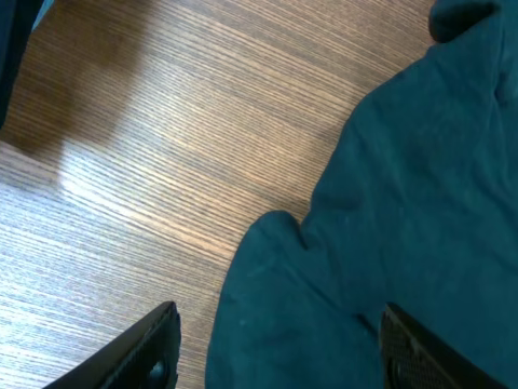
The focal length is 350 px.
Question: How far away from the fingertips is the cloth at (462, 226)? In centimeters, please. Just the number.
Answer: 20.7

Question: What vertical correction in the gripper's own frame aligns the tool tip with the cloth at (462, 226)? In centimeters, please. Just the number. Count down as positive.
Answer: 6.0

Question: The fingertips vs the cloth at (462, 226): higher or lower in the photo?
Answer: lower

